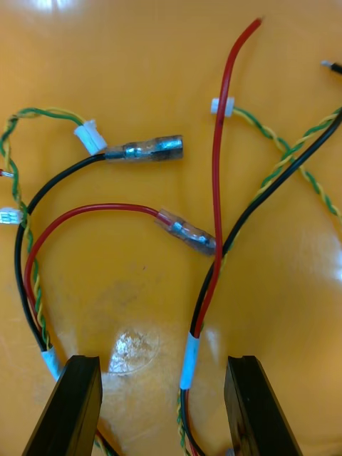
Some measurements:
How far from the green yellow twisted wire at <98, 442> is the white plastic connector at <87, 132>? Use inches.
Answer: 4.8 inches
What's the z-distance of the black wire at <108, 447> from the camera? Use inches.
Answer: 4.6 inches
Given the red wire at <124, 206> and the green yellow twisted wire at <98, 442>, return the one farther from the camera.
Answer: the green yellow twisted wire
